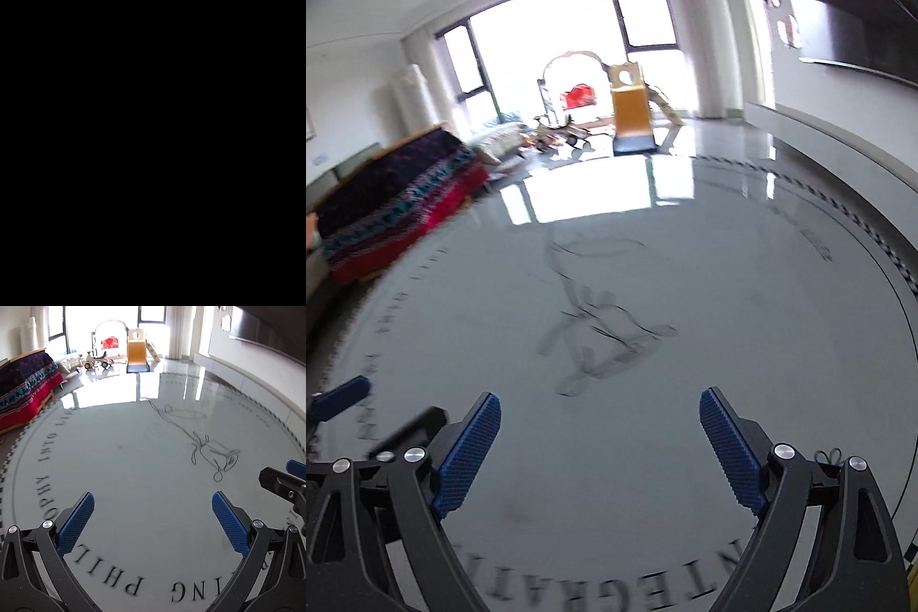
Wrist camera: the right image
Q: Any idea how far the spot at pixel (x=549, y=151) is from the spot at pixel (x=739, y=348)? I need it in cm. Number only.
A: 298.9
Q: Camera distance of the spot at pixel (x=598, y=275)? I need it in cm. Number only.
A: 26.8
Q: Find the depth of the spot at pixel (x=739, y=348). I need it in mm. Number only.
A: 186
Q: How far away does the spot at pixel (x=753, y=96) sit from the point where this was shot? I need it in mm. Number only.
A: 2428
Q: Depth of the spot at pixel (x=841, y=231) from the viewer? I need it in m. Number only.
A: 0.264
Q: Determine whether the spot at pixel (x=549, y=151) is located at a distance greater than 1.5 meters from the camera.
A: Yep.
